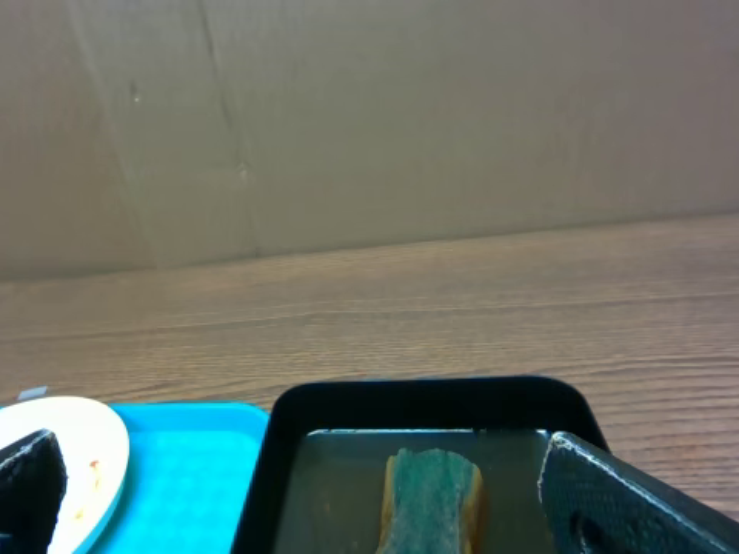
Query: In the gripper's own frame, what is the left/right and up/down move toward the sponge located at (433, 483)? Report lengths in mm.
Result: The in-plane displacement from the gripper axis to the sponge located at (433, 483) amounts to 70 millimeters right and 139 millimeters down.
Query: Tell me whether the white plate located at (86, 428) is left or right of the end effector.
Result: Left for the white plate located at (86, 428).
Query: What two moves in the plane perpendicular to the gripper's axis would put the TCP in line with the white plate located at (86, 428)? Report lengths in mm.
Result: The gripper should go 161 millimeters left and 187 millimeters down.
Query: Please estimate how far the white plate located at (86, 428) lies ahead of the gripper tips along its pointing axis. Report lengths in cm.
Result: 21.7 centimeters forward.
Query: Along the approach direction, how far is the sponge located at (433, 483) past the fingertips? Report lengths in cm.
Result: I'd say 12.3 centimeters.
